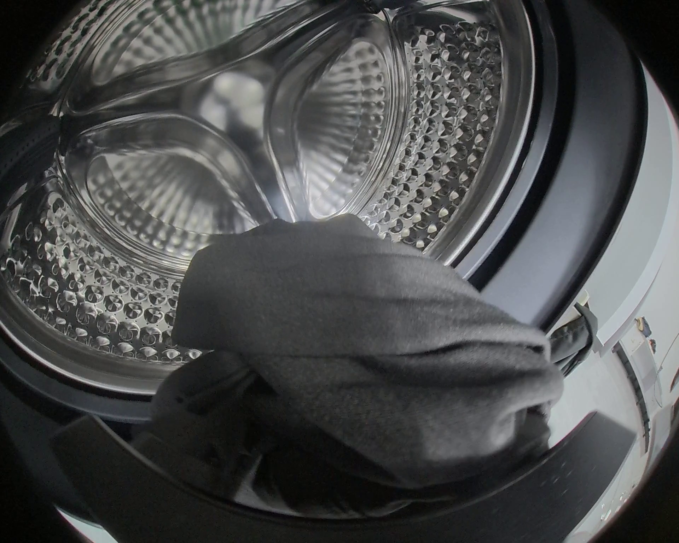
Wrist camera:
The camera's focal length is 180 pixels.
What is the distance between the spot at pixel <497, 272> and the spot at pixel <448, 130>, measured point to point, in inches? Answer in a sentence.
The vector from the spot at pixel <497, 272> to the spot at pixel <448, 130> has a length of 8.5 inches.
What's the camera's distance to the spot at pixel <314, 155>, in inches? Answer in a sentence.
In this image, the depth of the spot at pixel <314, 155> is roughly 9.4 inches.
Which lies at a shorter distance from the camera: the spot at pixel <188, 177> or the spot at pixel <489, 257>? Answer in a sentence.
Between the spot at pixel <188, 177> and the spot at pixel <489, 257>, the one more in the foreground is the spot at pixel <489, 257>.
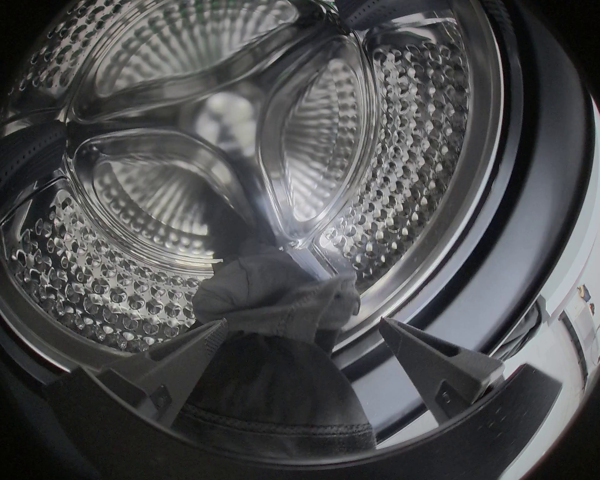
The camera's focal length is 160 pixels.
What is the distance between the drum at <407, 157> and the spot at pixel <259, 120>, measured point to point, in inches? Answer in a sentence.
The vector from the drum at <407, 157> to the spot at pixel <259, 120> has a length of 8.9 inches.
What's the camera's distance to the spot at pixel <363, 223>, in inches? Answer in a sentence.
In this image, the depth of the spot at pixel <363, 223> is roughly 11.1 inches.
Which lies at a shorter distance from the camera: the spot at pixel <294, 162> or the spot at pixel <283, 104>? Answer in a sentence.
Between the spot at pixel <294, 162> and the spot at pixel <283, 104>, the one more in the foreground is the spot at pixel <283, 104>.
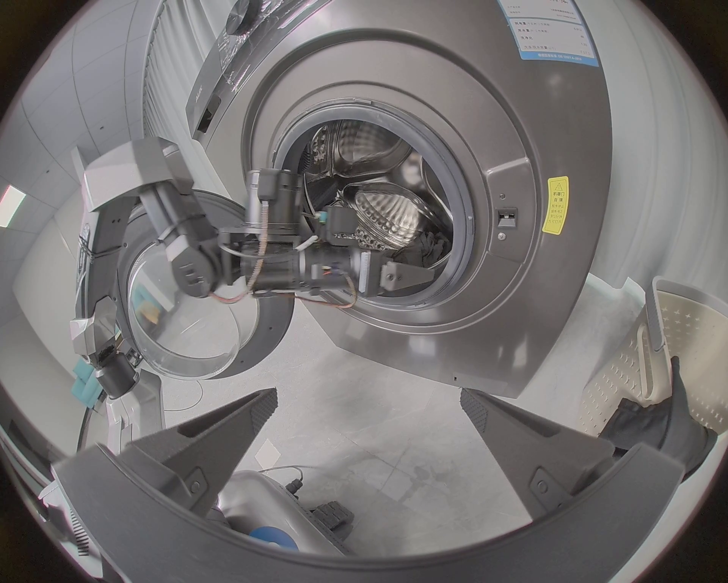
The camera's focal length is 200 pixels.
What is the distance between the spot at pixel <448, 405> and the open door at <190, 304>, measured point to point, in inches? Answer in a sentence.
The vector from the spot at pixel <448, 405> to the open door at <190, 304> has a length of 26.3 inches.
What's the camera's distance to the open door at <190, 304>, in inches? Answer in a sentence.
In this image, the depth of the open door at <190, 304> is roughly 13.2 inches.
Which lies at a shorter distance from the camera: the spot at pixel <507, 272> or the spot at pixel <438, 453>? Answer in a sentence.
Between the spot at pixel <507, 272> and the spot at pixel <438, 453>, the one more in the foreground is the spot at pixel <507, 272>.
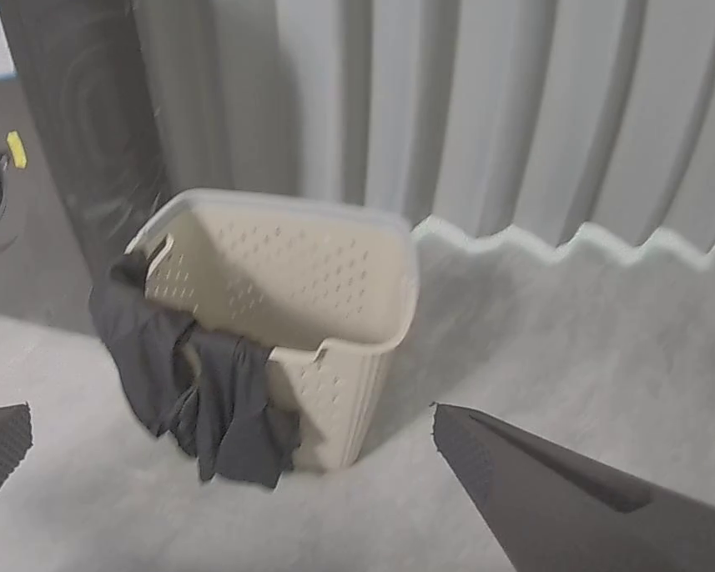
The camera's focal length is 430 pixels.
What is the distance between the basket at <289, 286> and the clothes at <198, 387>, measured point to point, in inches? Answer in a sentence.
The vector from the basket at <289, 286> to the clothes at <198, 387> has a length of 11.1 inches.
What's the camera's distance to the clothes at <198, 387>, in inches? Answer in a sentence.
In this image, the depth of the clothes at <198, 387> is roughly 20.7 inches.
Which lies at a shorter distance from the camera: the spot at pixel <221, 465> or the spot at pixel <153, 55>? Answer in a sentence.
Between the spot at pixel <221, 465> and the spot at pixel <153, 55>, the one more in the foreground is the spot at pixel <221, 465>.
